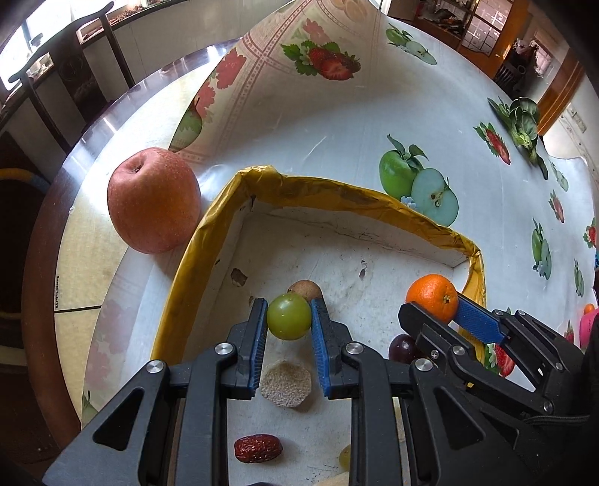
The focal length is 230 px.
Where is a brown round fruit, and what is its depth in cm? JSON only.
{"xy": [304, 287], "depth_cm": 13.2}
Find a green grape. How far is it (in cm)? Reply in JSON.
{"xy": [288, 314], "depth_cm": 10.7}
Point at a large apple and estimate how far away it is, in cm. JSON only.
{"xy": [154, 208], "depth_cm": 11.7}
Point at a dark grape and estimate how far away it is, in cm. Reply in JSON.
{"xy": [402, 348], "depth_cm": 12.1}
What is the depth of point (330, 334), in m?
0.09
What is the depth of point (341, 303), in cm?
14.7
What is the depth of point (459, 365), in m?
0.06
